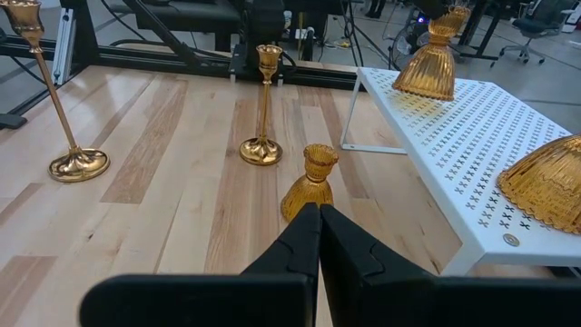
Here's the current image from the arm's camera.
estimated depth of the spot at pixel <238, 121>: 0.516 m.
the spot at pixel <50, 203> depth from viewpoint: 0.324 m.
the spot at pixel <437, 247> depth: 0.352 m.
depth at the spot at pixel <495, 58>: 3.741 m.
